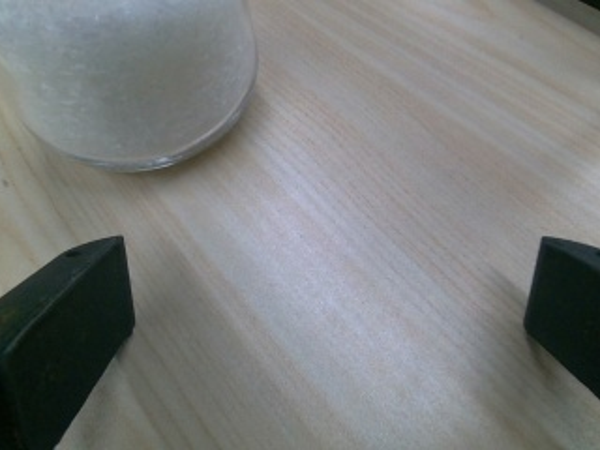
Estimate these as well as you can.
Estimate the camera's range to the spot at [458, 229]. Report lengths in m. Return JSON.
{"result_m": 0.147}
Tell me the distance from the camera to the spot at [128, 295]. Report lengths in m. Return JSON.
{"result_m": 0.096}
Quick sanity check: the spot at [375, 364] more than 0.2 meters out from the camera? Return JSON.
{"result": false}
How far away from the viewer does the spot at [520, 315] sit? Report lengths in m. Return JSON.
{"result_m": 0.132}
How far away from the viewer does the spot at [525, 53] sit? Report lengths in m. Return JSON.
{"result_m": 0.189}
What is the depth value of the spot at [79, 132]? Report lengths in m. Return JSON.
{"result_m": 0.129}
